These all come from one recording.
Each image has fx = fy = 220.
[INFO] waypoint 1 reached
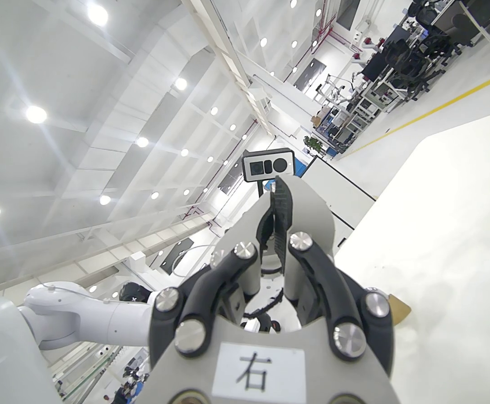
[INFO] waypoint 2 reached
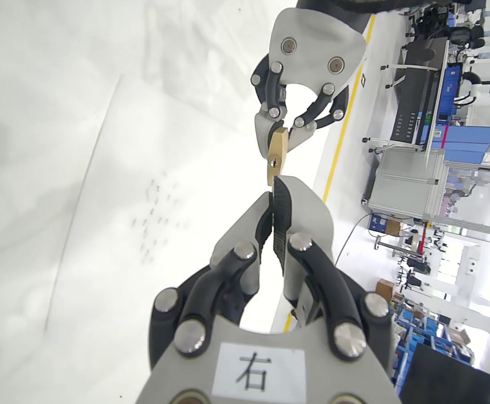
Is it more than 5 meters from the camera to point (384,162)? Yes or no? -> No.
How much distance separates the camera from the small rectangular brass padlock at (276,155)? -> 0.18 meters, roughly.
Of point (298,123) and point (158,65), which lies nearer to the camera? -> Point (298,123) is nearer.
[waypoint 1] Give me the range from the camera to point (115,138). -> 3.27 meters or so.
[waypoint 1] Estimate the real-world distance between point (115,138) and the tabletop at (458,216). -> 3.89 meters
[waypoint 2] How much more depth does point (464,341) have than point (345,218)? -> That's about 0.89 meters.
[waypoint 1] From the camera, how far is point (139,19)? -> It's roughly 2.40 meters from the lens.
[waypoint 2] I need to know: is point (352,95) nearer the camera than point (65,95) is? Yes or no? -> No.
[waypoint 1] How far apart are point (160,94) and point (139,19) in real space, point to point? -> About 1.02 meters.
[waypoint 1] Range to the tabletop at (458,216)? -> 0.27 meters.
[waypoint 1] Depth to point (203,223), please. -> Looks like 6.37 meters.
